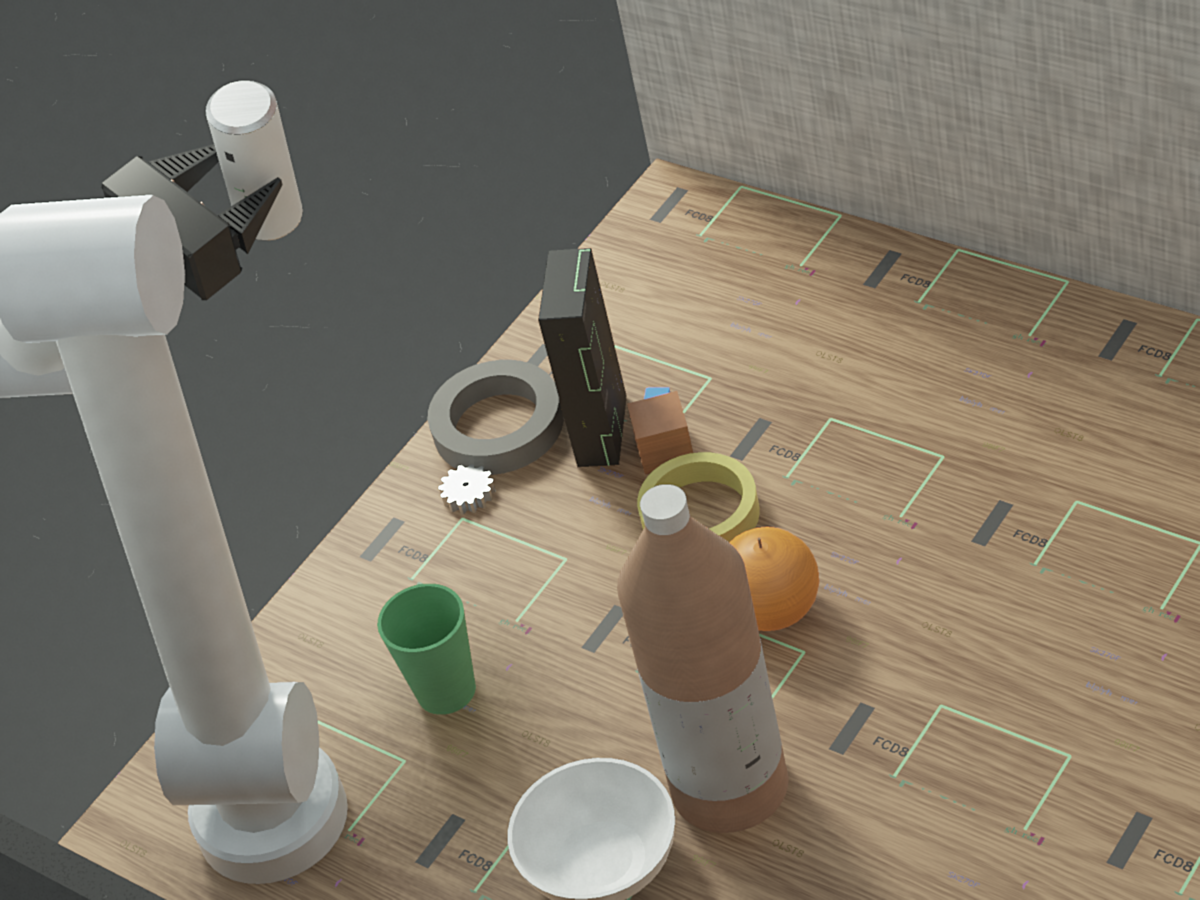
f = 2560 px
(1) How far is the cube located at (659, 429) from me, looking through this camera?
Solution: Around 2.10 m.
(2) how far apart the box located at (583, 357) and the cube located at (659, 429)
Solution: Around 0.10 m.
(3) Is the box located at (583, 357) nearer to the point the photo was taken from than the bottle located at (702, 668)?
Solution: No.
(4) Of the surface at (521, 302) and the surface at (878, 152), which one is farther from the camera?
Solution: The surface at (521, 302).
